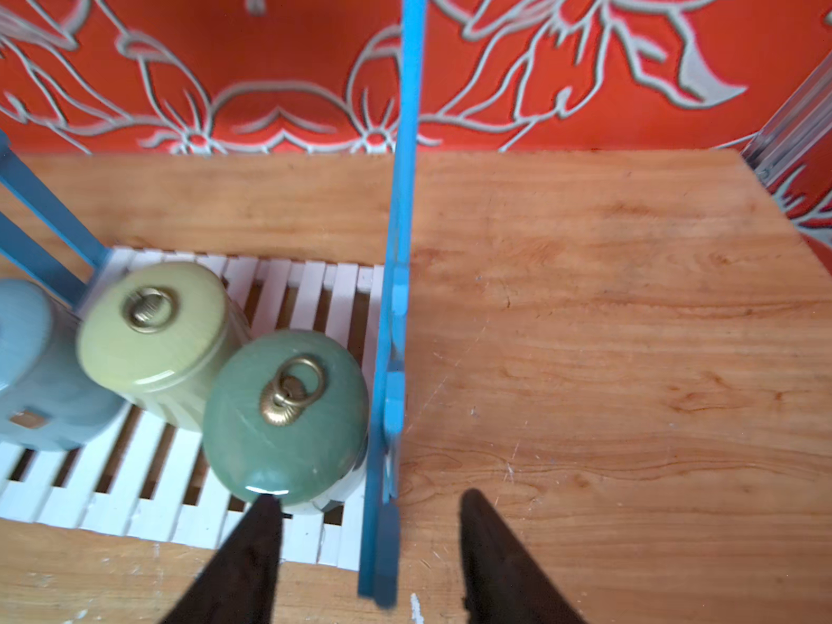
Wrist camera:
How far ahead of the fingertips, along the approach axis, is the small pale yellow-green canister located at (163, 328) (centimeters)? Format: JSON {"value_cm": 9.9}
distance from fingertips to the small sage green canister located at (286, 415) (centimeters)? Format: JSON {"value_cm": 7.4}
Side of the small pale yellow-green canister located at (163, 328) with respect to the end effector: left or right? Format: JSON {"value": "left"}
